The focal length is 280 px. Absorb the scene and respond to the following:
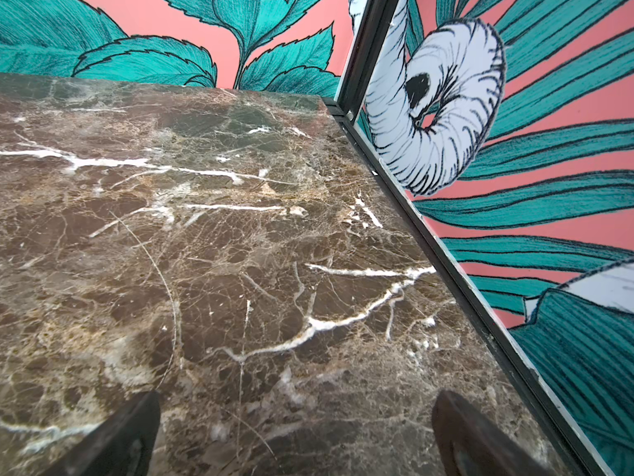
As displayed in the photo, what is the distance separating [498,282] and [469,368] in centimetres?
12.7

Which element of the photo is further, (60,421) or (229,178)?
(229,178)

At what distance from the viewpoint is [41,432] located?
4.52 inches

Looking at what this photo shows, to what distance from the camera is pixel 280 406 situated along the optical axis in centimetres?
15.0

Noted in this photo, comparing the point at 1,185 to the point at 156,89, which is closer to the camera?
the point at 1,185

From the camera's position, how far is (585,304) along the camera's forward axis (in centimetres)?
23.3

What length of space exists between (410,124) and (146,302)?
0.36 metres

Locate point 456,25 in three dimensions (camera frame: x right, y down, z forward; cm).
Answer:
(14.5, -20.9, 31.4)

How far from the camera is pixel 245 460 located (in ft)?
0.43

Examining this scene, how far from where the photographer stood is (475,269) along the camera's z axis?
12.29 inches

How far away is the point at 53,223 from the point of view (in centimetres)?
17.9

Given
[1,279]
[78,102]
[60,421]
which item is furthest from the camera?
[78,102]

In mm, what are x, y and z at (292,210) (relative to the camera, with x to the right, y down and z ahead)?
(-23, -22, 250)

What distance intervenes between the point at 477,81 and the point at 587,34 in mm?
83

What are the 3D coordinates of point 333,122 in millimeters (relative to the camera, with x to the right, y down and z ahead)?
(20, -141, 374)

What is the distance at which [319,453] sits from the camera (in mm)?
142

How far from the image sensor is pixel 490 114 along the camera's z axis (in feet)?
0.95

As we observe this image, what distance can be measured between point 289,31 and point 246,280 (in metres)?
0.35

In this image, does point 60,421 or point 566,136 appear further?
point 566,136

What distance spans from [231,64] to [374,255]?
0.33m

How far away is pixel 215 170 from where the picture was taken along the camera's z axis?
256 millimetres

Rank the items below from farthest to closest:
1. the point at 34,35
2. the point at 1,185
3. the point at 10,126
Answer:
the point at 34,35 → the point at 10,126 → the point at 1,185

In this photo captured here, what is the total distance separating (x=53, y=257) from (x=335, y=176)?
244 mm
